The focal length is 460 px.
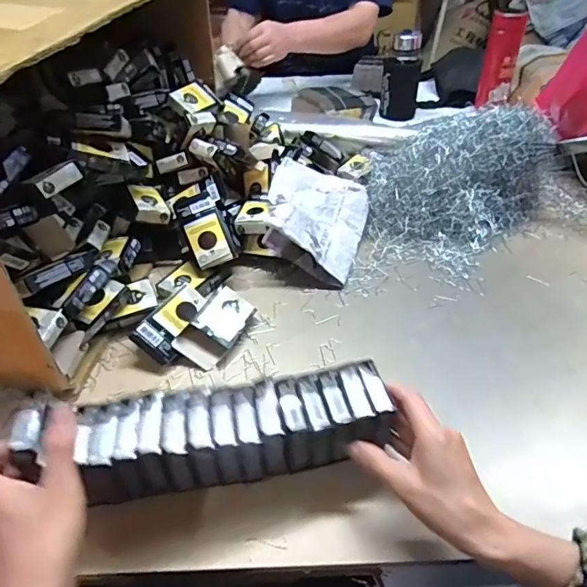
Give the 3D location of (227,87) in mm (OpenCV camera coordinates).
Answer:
(-148, -460, 1017)

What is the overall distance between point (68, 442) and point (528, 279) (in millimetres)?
568

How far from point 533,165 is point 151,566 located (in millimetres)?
699

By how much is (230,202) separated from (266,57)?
0.484 meters

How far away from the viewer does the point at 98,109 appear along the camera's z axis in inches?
23.41

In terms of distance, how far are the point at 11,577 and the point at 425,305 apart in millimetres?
498

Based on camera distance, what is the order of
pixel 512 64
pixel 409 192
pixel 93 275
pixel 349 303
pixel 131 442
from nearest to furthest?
pixel 131 442 < pixel 93 275 < pixel 349 303 < pixel 409 192 < pixel 512 64

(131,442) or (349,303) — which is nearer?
(131,442)

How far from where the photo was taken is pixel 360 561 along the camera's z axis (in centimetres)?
38.9

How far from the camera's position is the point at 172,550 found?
0.388m

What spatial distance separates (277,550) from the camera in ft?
1.289

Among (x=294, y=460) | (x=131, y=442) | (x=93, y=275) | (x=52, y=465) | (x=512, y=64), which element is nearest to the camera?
(x=52, y=465)

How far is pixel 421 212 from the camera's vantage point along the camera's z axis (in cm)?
68.0

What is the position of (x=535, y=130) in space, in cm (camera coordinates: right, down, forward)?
(35.3, -23.8, 66.1)

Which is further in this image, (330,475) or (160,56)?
(160,56)

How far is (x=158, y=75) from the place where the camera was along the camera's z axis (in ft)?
2.375

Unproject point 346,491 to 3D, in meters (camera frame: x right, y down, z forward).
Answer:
(0.048, 0.179, 0.417)

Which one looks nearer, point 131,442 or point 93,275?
point 131,442

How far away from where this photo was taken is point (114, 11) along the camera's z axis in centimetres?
49.0

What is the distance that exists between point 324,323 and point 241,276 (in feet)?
0.486

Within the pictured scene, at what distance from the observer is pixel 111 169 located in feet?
1.766

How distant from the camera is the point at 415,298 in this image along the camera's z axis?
0.613 metres

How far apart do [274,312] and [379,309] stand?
0.138 metres
